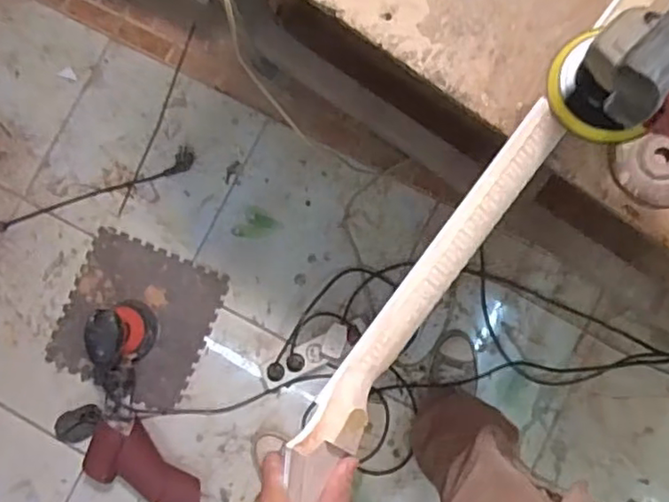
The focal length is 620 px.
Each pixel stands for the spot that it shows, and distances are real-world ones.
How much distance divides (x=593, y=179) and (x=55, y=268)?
112.0 cm

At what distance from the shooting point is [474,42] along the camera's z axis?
0.58 metres

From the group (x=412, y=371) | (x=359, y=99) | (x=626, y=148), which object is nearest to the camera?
(x=626, y=148)

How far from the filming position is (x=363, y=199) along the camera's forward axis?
4.220 feet

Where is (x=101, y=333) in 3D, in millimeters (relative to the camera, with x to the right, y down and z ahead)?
(-431, 152, 1168)

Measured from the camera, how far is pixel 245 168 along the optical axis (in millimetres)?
1305

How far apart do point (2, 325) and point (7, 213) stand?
0.774 ft

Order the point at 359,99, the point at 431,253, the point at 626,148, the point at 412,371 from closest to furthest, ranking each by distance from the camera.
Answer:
the point at 431,253 < the point at 626,148 < the point at 359,99 < the point at 412,371

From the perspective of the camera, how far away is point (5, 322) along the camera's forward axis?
131.3 cm

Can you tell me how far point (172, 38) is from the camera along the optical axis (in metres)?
1.33

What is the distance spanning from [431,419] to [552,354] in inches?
11.66

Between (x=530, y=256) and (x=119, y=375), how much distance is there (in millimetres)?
845

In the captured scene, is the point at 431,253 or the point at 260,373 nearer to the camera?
the point at 431,253

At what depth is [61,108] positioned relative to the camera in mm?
1338

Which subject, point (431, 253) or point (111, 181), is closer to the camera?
point (431, 253)

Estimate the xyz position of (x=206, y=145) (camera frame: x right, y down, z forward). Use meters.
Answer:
(-0.272, -0.224, 1.318)

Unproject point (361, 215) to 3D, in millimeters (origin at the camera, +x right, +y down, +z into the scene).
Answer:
(55, -73, 1281)

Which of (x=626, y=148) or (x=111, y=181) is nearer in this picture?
(x=626, y=148)

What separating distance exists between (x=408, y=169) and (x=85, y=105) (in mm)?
706

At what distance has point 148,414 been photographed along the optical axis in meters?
1.29

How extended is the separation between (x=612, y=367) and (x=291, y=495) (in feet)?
3.15

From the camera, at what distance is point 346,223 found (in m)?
1.28

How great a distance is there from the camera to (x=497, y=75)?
0.58 m
